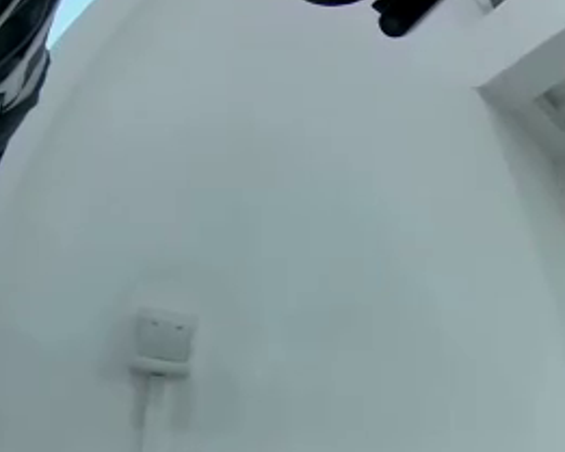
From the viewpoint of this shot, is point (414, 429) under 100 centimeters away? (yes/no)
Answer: Yes
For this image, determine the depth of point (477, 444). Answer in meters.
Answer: The camera is 0.551 meters from point (477, 444).
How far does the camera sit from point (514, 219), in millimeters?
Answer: Roughly 957 millimeters from the viewpoint.
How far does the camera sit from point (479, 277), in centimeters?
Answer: Depth: 76.2 centimeters.
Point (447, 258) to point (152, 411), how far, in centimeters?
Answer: Looks like 70.0 centimeters.
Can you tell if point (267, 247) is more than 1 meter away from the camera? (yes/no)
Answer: No
